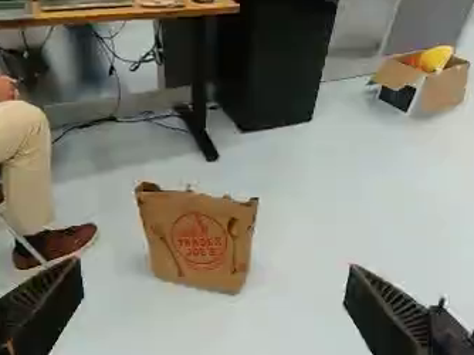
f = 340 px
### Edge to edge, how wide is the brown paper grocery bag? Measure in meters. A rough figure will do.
0.3

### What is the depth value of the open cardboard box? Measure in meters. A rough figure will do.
2.0

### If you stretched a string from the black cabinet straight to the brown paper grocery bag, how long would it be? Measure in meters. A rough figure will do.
1.1

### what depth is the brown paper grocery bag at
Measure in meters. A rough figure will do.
1.1

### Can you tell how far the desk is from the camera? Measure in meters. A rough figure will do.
1.0

